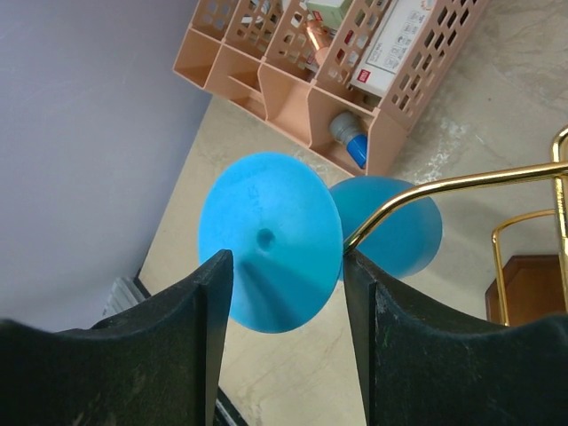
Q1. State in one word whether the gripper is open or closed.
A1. Open

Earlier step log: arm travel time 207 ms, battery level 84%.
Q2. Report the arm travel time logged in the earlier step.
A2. The arm travel time was 207 ms.

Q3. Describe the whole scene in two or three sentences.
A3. Two black gripper fingers reach toward a pair of round blue objects beside a shiny gold-coloured metal rack. Behind them, a pink plastic organizer with perforated sides holds a white box and a few other small items. The organizer and rack rest on a pale, stone-like surface.

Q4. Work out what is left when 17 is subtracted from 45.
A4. Subtracting 17 from 45 leaves 28.

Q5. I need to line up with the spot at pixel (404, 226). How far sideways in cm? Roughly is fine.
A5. 7 cm right

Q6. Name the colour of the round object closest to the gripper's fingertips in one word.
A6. Blue

